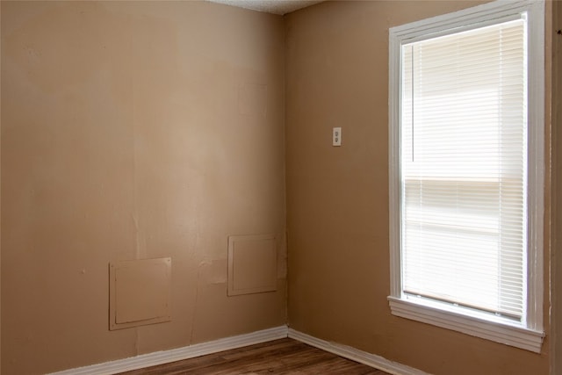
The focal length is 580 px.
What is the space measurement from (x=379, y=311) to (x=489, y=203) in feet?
3.48

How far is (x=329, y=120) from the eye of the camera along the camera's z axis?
4020mm

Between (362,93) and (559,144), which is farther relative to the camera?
(362,93)

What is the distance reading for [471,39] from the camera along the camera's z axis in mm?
3105

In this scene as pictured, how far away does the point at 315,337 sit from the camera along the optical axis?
4191 millimetres

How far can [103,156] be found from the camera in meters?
3.58

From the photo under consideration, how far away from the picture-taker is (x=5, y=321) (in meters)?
3.28

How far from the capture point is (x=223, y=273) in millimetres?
4109

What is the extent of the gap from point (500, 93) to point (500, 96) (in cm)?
1

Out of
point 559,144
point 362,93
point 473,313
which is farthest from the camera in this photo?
point 362,93

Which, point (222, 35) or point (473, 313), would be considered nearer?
point (473, 313)

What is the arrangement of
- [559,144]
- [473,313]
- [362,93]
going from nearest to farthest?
[559,144]
[473,313]
[362,93]

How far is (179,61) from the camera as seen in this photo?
12.7 feet

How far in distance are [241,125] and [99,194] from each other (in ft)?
3.79

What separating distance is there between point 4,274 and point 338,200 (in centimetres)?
210

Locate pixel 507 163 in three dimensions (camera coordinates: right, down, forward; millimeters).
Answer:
(1144, -120, 2943)

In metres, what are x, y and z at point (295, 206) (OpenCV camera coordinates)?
(0.11, 0.14, 4.34)

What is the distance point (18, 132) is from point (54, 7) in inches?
30.1

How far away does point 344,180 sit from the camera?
12.8ft

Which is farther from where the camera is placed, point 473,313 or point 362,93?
point 362,93

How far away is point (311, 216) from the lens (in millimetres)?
4207

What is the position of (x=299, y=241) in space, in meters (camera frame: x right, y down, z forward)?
(0.14, 0.40, 4.31)

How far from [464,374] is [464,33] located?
185 cm
